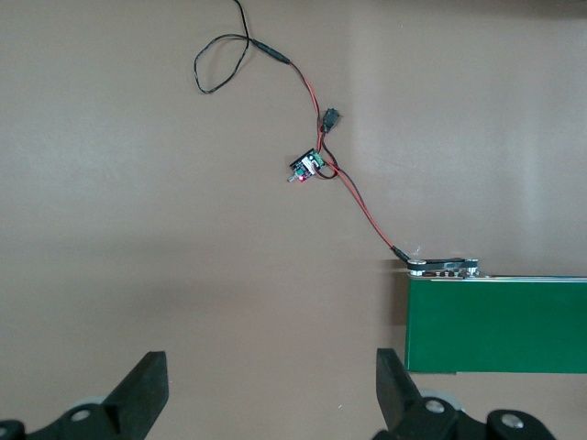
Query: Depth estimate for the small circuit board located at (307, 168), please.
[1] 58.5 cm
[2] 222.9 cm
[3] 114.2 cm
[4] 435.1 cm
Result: 1
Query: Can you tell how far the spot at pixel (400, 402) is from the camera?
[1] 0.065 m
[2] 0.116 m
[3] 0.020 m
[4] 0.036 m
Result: 2
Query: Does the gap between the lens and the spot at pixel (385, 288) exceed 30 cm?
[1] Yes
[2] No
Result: 1
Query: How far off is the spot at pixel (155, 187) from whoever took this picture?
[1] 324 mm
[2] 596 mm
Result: 2
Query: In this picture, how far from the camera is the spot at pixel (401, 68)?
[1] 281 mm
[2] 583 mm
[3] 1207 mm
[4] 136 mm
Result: 2
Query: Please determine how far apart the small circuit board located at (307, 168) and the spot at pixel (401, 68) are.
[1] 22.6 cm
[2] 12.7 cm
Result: 1
